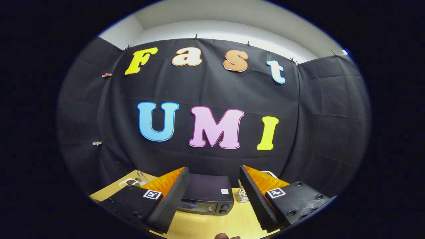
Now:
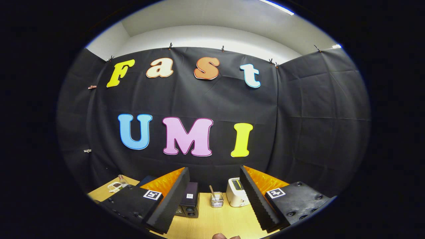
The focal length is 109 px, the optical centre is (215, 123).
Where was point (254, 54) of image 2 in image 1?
[276, 51]
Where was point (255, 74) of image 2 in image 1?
[280, 71]
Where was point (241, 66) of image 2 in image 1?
[267, 62]
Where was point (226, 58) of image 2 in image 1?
[253, 53]
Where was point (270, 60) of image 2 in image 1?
[291, 59]
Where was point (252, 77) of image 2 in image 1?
[277, 73]
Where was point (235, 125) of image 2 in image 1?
[263, 118]
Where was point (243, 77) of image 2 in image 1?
[270, 72]
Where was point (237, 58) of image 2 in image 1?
[263, 54]
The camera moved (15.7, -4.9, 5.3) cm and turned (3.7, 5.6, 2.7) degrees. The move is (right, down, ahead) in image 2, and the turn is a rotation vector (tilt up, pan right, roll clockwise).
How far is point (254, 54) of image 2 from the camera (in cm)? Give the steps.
Match in image 1: (276, 51)
Lens distortion: too large to triangulate
Depth ≈ 84.0 cm
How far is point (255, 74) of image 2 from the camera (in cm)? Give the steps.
Match in image 1: (280, 71)
Lens distortion: too large to triangulate
Depth ≈ 83.2 cm
